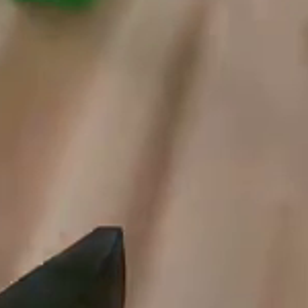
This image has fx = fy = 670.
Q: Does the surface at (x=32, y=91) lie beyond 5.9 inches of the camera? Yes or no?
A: Yes
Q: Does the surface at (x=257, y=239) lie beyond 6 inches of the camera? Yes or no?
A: Yes
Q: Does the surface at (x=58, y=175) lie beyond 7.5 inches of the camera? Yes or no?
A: Yes
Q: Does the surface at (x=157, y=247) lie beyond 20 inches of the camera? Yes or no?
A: No
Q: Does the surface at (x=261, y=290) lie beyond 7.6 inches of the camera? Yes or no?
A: Yes
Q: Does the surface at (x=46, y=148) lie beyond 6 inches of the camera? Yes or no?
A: Yes
